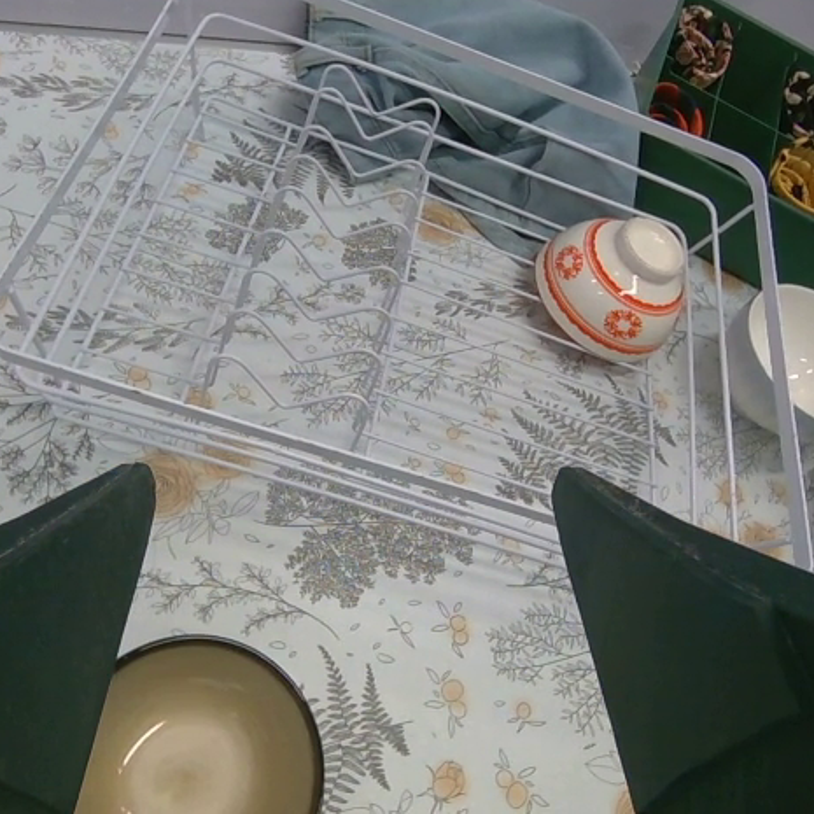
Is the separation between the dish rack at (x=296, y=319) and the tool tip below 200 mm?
No.
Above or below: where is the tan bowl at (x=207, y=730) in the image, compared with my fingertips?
Below.
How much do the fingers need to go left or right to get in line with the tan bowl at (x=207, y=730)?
Left by 72 mm.
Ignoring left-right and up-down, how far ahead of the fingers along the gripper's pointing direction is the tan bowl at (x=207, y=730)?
6 mm.
